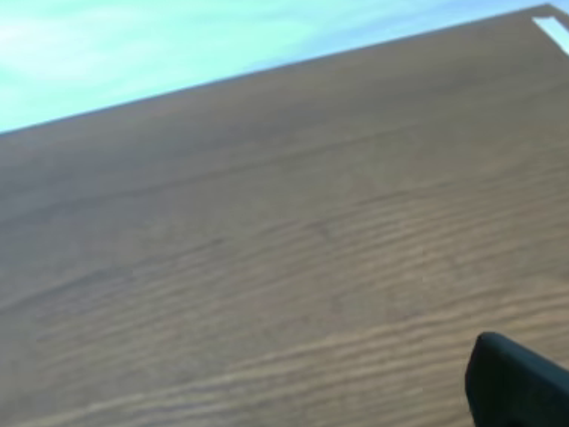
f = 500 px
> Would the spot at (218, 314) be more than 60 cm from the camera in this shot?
no
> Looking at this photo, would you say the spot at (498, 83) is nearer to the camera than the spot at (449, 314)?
no
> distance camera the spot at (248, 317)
It's roughly 38.1 cm from the lens.
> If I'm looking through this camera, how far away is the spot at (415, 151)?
Its depth is about 51.0 cm.
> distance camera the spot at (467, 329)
Roughly 36.9 cm.
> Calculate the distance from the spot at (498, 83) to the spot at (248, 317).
Best guess: 40.7 cm.
